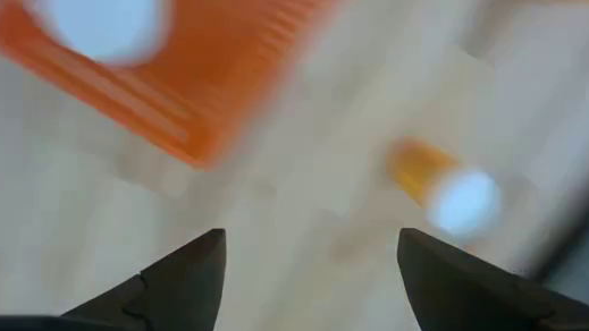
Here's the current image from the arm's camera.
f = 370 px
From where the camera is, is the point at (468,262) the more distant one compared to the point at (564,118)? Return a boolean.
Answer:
False
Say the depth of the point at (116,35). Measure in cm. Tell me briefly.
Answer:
14.7 cm or so.
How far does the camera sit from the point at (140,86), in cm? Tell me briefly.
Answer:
Maybe 20.6 cm.
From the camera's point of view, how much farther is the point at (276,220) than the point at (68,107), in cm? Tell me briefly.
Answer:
By about 6.8 cm.
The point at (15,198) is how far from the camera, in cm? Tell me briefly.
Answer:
Estimated at 22.5 cm.
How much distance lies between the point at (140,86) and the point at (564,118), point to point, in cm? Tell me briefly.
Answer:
Best guess: 32.7 cm.
